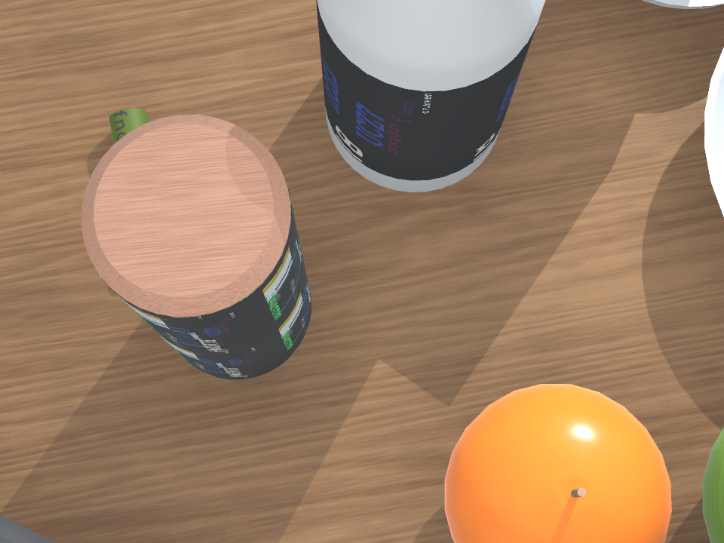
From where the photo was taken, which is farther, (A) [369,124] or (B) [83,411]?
(B) [83,411]

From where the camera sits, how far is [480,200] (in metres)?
0.426

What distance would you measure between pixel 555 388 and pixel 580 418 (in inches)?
0.72

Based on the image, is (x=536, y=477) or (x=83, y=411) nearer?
(x=536, y=477)

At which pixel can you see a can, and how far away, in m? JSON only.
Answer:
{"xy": [201, 243], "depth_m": 0.284}

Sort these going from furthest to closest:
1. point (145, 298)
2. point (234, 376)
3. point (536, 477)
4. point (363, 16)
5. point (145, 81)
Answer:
point (145, 81) > point (234, 376) > point (536, 477) > point (363, 16) > point (145, 298)

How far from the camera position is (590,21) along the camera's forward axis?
441mm

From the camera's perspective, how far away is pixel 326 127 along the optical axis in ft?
1.416

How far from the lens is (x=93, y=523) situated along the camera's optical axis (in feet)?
1.312

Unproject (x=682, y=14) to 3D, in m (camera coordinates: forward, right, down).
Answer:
(0.442, 0.124, -0.099)

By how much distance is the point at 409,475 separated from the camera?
40.4cm

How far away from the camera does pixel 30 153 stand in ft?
1.408

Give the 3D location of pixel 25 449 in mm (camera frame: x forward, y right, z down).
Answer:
(405, -119, 63)

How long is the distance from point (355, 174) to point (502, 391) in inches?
3.81

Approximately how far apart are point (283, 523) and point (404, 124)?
14.6cm

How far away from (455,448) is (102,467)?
0.419ft

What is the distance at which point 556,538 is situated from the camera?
33.6 cm

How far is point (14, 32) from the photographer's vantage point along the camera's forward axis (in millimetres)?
440
